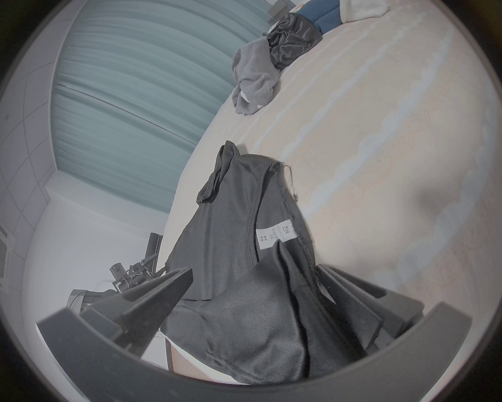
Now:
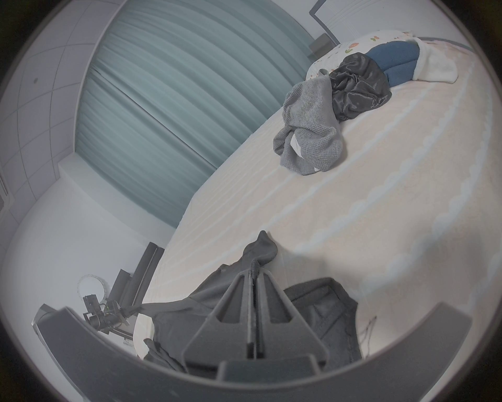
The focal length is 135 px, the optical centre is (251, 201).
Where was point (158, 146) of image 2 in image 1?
[137, 137]
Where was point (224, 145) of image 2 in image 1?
[200, 121]
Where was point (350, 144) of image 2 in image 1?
[283, 82]
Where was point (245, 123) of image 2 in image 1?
[214, 95]
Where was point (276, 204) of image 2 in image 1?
[236, 140]
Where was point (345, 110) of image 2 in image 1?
[281, 59]
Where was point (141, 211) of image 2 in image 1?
[136, 205]
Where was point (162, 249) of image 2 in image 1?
[162, 235]
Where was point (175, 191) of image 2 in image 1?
[163, 177]
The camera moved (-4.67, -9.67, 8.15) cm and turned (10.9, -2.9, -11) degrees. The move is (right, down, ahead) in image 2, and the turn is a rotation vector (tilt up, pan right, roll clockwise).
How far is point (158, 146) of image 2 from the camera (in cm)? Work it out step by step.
In image 1: (137, 137)
Lens distortion: too large to triangulate
Depth by eye ≈ 143.7 cm
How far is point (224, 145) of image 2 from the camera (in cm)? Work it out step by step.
In image 1: (200, 121)
Lens distortion: too large to triangulate
Depth by eye ≈ 142.3 cm
